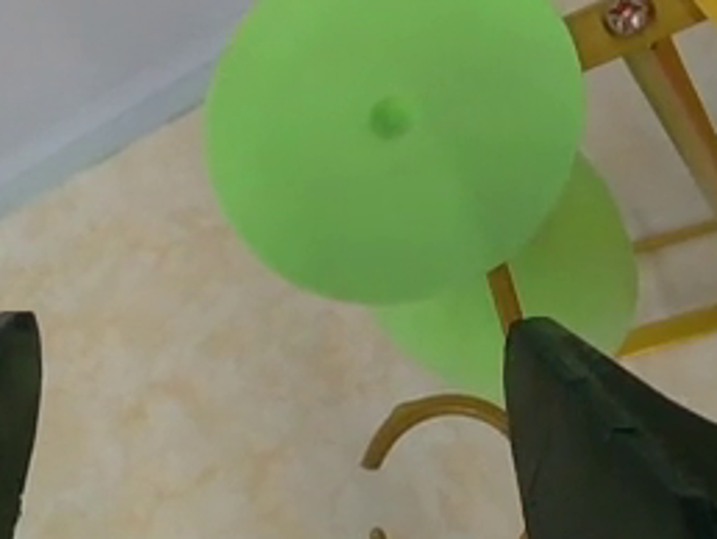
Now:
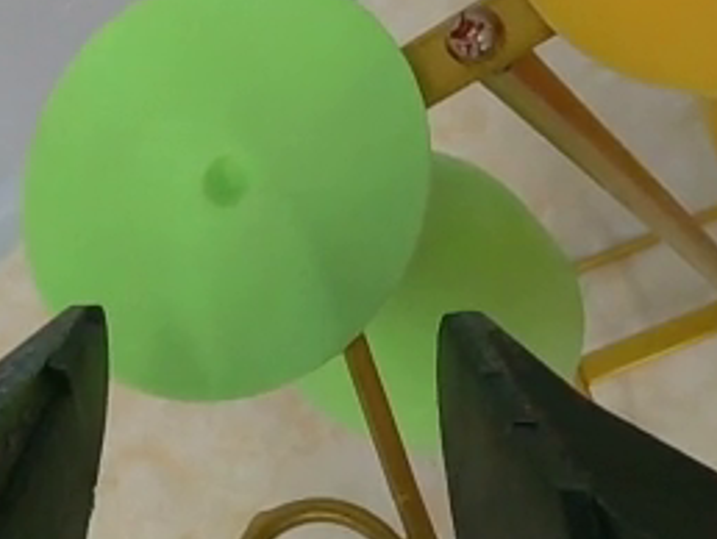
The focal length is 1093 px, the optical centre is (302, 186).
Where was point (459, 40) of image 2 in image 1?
[616, 17]
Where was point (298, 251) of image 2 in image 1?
[454, 184]
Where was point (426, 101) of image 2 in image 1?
[582, 66]
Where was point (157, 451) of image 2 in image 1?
[185, 389]
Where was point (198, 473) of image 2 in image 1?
[223, 413]
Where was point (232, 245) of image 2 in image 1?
[393, 174]
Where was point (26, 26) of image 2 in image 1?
out of view
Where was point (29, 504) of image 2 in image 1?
on the gripper
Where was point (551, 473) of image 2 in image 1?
on the gripper
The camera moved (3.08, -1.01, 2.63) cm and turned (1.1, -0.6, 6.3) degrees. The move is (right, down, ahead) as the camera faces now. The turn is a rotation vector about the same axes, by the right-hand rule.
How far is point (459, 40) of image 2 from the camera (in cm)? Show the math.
Same point in image 1: (616, 17)
Lens distortion: small
With the camera's turn undone = (616, 17) rotated by (-1.1, 0.6, -6.3) degrees = (608, 4)
Shift in x = 608 - 459 = 149 px
Pixels from centre = 608 - 302 = 306 px
Depth = (focal length * move right - pixels from centre * move ahead) / shift = (1093 * 3.08 - 306 * 2.63) / 149 = (3366.44 - 804.78) / 149 = 2561.66 / 149 = 17.2 cm
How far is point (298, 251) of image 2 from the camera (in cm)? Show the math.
Same point in image 1: (454, 184)
Lens distortion: small
With the camera's turn undone = (454, 184) rotated by (-1.1, 0.6, -6.3) degrees = (466, 188)
Shift in x = 466 - 298 = 168 px
Pixels from centre = 466 - 302 = 164 px
Depth = (focal length * move right - pixels from centre * move ahead) / shift = (1093 * 3.08 - 164 * 2.63) / 168 = (3366.44 - 431.32) / 168 = 2935.12 / 168 = 17.5 cm
